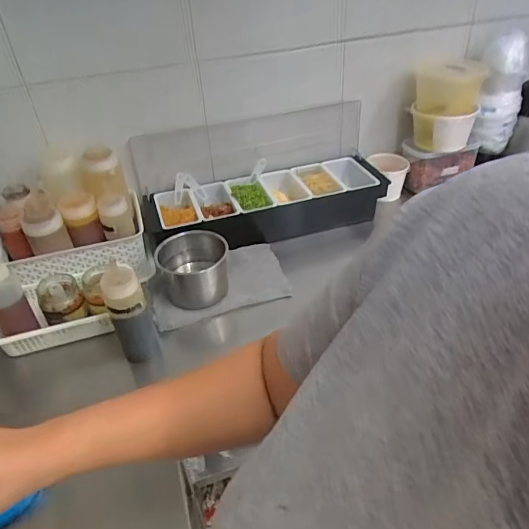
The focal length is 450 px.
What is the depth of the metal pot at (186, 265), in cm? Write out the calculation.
Edges: (191, 230), (191, 310)
Actual span ~ 14.0 cm
Span in pixels = 310 - 230 = 80 px
Distance = focal length * actual span / span in pixels = 450 * 14.0 / 80 = 78.8 cm
